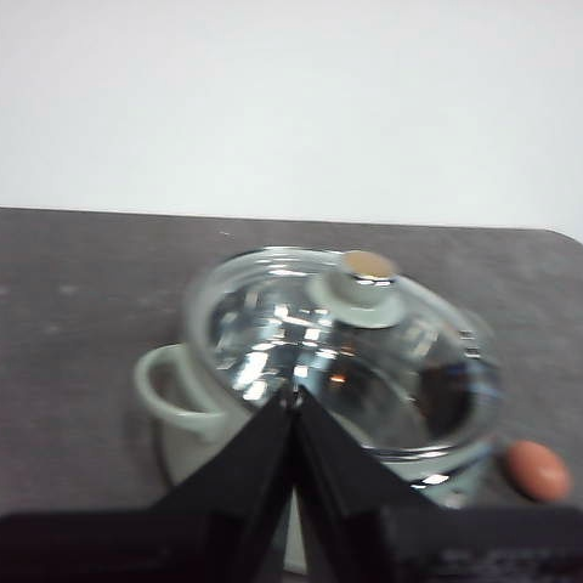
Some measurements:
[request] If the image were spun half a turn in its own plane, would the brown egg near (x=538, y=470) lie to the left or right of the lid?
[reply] left
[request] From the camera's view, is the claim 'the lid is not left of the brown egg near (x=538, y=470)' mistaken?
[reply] yes
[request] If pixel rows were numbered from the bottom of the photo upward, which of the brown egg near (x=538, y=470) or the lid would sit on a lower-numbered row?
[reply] the brown egg
